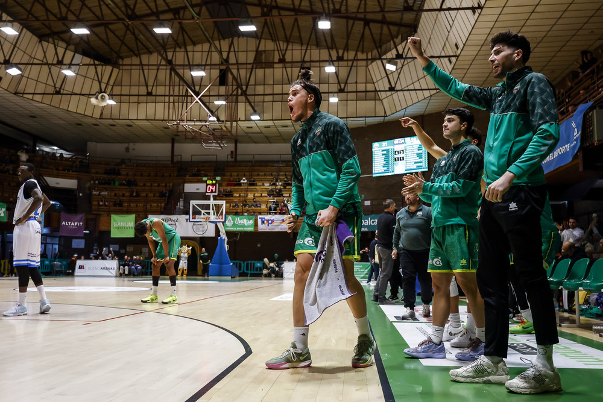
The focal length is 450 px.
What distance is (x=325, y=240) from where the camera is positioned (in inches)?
117

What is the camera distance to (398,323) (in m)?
5.36

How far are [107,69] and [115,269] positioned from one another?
11285mm

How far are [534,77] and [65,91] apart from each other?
2633cm

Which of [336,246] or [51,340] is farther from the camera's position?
[51,340]

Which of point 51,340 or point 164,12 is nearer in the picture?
point 51,340

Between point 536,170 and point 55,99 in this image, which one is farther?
point 55,99

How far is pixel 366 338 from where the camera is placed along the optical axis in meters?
3.12

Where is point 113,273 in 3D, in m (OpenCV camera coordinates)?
(-9.21, 3.58, 22.22)

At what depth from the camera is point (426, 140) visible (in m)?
3.89

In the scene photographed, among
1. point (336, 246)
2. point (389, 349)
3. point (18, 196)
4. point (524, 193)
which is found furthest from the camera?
point (18, 196)

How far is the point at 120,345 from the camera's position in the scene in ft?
12.1

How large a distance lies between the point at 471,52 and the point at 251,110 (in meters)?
13.0

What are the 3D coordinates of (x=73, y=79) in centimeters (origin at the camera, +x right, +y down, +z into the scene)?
(-1220, -653, 2430)

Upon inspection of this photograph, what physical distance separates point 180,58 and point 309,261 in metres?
26.0

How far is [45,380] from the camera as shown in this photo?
2592 millimetres

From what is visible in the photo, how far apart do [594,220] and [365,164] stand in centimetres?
1565

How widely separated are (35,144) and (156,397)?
1336 inches

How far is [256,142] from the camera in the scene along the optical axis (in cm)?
3088

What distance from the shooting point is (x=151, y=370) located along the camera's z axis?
2.83 m

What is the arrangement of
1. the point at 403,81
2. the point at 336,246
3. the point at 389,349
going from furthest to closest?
the point at 403,81, the point at 389,349, the point at 336,246

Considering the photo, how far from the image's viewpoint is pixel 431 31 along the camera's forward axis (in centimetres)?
1844

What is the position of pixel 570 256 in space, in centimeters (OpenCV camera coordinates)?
(471, 97, 794)
